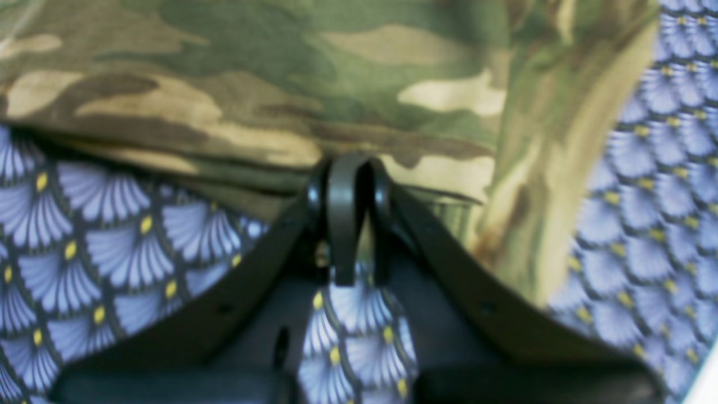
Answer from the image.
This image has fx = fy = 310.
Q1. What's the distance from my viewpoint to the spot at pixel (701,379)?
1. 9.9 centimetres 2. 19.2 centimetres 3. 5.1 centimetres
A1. 2.

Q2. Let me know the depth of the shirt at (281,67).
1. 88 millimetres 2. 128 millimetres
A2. 2.

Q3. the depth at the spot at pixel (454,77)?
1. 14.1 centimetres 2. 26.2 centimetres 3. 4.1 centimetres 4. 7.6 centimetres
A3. 1.

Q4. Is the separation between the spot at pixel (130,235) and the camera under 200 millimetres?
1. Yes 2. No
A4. 1.

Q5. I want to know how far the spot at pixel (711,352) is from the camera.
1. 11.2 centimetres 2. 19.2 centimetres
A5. 2.

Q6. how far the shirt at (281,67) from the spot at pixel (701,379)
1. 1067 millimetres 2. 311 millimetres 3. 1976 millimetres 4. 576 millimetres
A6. 2.

